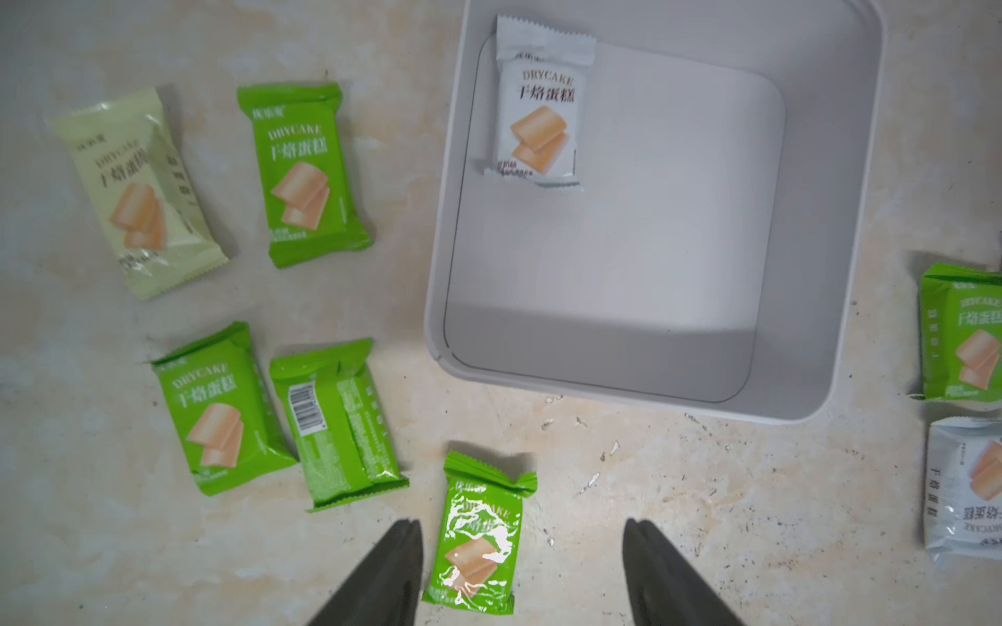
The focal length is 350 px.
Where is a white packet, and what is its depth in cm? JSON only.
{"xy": [544, 59], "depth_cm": 19.1}
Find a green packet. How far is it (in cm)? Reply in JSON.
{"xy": [314, 225], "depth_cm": 18.4}
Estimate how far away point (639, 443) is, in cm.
20.3
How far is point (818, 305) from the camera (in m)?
0.167
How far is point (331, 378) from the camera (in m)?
0.185
